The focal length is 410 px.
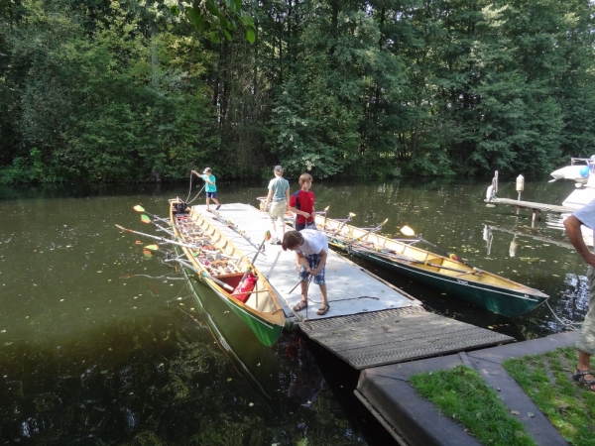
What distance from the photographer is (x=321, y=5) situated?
27.1 meters

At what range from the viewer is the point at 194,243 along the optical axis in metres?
9.90

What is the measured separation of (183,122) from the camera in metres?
24.3

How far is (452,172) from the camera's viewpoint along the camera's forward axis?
1289 inches

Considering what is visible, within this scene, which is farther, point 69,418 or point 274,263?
point 274,263

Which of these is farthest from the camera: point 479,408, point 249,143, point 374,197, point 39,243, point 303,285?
point 249,143

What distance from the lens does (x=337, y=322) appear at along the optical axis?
5.99m

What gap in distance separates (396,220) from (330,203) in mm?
4289

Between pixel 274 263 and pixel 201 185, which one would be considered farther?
pixel 201 185

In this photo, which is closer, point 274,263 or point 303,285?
point 303,285

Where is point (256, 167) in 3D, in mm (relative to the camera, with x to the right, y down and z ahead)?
(-2706, -3684, 27109)

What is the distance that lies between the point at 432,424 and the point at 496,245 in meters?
9.98

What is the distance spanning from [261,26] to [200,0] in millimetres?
25948

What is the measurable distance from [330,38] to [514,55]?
16720 millimetres

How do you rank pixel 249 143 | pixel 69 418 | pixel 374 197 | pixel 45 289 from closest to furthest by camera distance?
1. pixel 69 418
2. pixel 45 289
3. pixel 374 197
4. pixel 249 143

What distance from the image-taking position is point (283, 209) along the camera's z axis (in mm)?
9508

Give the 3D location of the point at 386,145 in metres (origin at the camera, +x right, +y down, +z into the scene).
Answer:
(6.73, -5.90, 31.25)

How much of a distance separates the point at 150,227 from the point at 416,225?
9021 mm

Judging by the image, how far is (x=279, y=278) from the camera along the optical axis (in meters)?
7.56

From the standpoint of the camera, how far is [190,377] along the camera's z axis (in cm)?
530

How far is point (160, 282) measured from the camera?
27.9 ft

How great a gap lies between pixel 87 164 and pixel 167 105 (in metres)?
5.42

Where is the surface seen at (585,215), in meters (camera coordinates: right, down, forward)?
(2.45, -0.06, 3.51)
